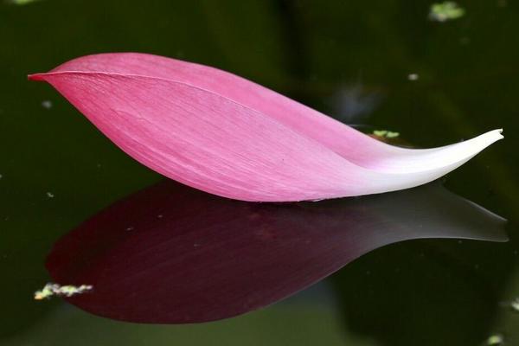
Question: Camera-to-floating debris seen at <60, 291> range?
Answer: 0.306 metres

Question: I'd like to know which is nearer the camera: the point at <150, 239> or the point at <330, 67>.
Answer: The point at <150, 239>

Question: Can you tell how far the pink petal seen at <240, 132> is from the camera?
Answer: 0.308 metres

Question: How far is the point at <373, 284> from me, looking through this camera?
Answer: 0.307 metres

